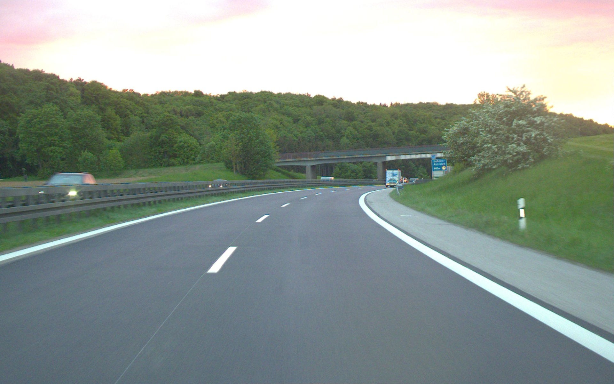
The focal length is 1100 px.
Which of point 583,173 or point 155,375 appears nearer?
point 155,375

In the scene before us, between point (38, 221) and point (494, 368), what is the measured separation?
19.0m

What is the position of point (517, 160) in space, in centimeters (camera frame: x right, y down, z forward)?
(1112, -144, 5740)

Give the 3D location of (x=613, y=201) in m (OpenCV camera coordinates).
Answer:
(7.91, 0.33, 28.11)

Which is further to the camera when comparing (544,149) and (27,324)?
(544,149)

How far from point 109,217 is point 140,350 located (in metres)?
23.9

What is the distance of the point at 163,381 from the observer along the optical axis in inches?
314

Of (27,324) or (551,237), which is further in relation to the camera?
(551,237)

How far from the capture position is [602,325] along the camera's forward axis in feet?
35.9

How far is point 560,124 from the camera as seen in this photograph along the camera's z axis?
184 feet

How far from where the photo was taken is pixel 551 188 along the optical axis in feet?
130

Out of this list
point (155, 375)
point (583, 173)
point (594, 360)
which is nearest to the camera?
point (155, 375)

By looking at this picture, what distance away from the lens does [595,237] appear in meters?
19.8

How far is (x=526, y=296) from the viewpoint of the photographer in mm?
13543

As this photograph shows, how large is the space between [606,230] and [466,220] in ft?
36.3

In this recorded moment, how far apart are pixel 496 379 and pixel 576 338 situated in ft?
7.71

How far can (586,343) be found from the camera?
32.2 feet

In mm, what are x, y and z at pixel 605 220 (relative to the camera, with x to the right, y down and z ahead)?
(6636, 699, 24171)

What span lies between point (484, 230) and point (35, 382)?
21757 mm

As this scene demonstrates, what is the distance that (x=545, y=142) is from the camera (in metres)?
56.7

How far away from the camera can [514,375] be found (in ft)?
27.2

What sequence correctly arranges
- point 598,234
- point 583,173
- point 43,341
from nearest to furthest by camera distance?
point 43,341, point 598,234, point 583,173

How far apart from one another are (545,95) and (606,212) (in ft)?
101
